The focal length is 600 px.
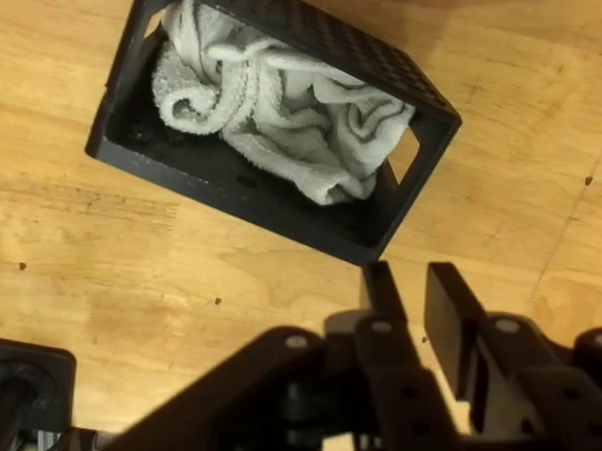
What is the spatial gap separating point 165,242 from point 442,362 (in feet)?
0.954

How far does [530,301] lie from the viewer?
0.442 m

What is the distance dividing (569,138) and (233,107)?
23.0cm

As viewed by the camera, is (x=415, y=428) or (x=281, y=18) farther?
(x=281, y=18)

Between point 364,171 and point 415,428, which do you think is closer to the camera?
point 415,428

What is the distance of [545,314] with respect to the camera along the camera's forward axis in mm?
448

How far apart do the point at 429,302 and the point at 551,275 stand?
11.79 inches

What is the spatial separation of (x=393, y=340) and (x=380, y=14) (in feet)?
0.881

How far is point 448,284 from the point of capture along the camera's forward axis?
15.2cm

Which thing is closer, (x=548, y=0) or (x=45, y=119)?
(x=548, y=0)

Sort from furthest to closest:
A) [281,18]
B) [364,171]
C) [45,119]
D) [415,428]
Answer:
[45,119] → [364,171] → [281,18] → [415,428]

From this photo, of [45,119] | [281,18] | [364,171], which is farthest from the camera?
[45,119]

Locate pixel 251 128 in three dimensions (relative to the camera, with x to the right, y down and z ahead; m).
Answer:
(-0.024, -0.047, 0.290)

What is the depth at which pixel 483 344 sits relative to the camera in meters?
0.124

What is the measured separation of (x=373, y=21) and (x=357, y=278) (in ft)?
0.585

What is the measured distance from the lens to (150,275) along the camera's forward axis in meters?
0.426

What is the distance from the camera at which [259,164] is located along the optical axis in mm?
279

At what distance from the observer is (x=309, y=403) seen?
118 mm

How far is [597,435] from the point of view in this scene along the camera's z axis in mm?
87

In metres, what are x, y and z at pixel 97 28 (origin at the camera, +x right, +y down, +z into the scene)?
(-0.118, -0.115, 0.346)

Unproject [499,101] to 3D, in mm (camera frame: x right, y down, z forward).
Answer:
(123, -78, 371)

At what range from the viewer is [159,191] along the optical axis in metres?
0.395

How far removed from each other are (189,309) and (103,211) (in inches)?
3.75
